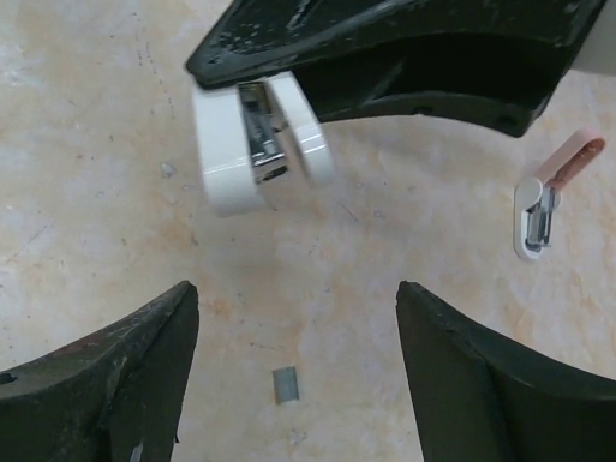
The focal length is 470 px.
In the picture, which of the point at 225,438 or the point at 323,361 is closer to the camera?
the point at 225,438

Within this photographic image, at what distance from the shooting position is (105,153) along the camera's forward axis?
25.6 cm

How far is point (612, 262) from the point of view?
1.463 feet

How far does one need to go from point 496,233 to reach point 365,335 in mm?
153

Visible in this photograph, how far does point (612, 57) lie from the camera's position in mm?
158

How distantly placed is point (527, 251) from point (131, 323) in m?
0.353

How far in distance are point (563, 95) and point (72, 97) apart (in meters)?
0.440

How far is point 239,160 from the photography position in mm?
144

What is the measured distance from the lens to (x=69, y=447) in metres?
0.067

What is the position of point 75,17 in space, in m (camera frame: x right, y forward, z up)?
(-0.131, 0.263, 0.120)

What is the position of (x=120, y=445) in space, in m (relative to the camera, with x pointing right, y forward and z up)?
(-0.034, 0.086, -0.039)

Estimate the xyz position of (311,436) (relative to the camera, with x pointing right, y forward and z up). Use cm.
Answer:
(0.2, 27.7, -12.2)

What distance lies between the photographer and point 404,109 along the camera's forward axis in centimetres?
18.6

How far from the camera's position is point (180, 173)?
273mm

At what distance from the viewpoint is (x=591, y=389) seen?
68 mm

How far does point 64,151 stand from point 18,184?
0.028 meters

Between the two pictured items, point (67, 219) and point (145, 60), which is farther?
point (145, 60)

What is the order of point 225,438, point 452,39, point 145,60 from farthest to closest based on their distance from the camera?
point 145,60
point 225,438
point 452,39

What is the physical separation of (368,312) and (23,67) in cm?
24.4

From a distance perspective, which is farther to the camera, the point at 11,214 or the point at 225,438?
the point at 225,438

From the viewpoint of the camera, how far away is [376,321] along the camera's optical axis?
313 millimetres

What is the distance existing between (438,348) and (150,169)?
8.20 inches

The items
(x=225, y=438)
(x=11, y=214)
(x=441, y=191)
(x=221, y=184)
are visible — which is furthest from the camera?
(x=441, y=191)
